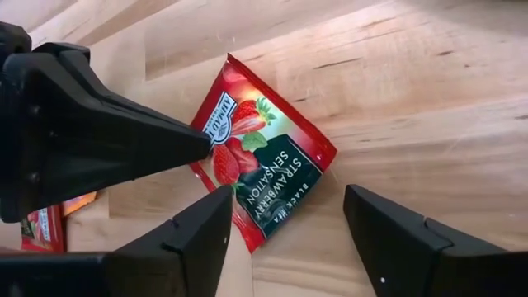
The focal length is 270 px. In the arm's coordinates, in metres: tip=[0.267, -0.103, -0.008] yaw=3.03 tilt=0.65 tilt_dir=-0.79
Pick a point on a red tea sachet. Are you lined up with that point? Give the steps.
Red tea sachet: at (272, 156)
Spot straight below the gripper: (301, 193)
Offset right in the picture ≈ -0.015 m
Offset up in the picture ≈ 0.015 m
Picture right, in the arm's axes = (cos(yaw), sin(yaw)) = (cos(3.03), sin(3.03)) = (-0.994, 0.111)
Picture up, in the arm's axes = (-sin(yaw), cos(yaw)) = (-0.111, -0.994)
Move = offset right * picture right + offset up * picture up = -0.015 * (-0.994, 0.111) + 0.015 * (-0.111, -0.994) = (0.013, -0.017) m
New position = tip + move = (0.267, -0.103) + (0.013, -0.017) = (0.280, -0.120) m
Length of the move = sqrt(0.013^2 + (-0.017)^2) = 0.021 m
Lined up (within 0.02 m)? 0.021 >= 0.02, so no
